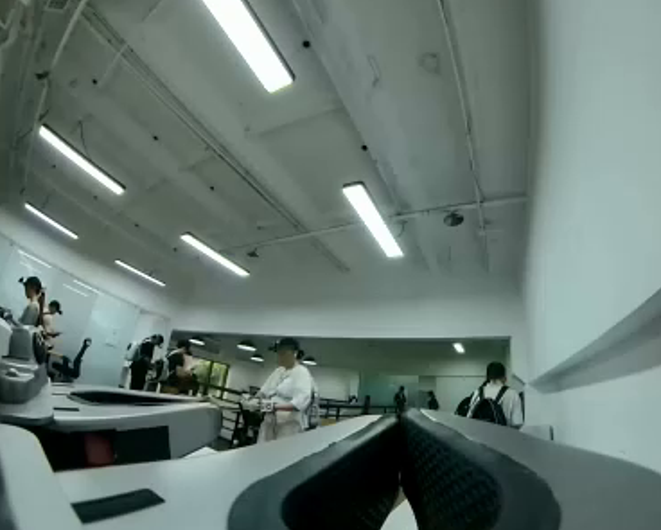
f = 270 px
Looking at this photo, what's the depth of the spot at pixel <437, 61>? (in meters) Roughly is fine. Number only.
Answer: 1.5
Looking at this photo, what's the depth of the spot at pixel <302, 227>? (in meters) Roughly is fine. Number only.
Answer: 3.9
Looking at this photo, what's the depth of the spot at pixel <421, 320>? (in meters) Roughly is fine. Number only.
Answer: 3.6
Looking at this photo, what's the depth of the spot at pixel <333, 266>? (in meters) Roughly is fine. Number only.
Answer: 4.9
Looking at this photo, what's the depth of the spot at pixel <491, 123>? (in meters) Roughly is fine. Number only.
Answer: 1.6
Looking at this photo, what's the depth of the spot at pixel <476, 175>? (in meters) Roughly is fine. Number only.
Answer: 2.0
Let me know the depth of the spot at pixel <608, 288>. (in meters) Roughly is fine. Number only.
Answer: 0.6
